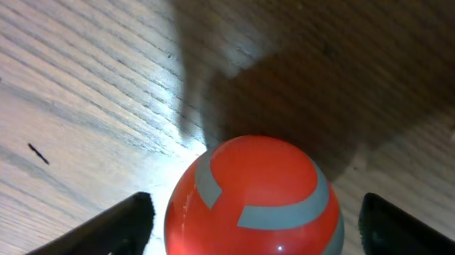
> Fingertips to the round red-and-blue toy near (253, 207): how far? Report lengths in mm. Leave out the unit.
30
